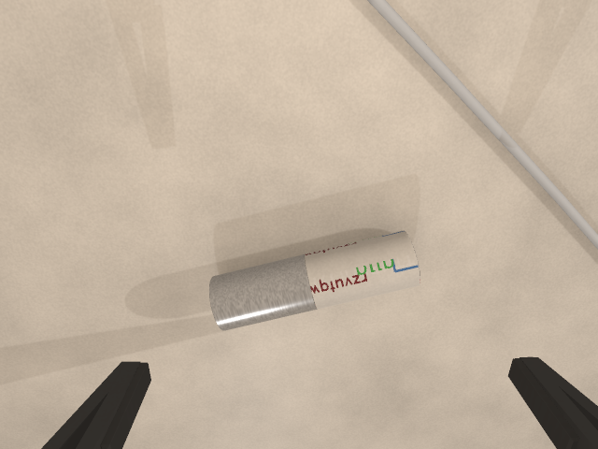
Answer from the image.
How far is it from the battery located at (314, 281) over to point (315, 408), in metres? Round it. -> Approximately 0.08 meters.
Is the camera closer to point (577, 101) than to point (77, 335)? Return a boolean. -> true
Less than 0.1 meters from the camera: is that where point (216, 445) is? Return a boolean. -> false
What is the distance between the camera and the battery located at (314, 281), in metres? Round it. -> About 0.12 meters from the camera.
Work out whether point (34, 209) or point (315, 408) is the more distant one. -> Point (315, 408) is further.
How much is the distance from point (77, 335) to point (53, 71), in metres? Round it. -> ~0.09 meters
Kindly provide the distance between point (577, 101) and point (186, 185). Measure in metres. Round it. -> ~0.12 meters
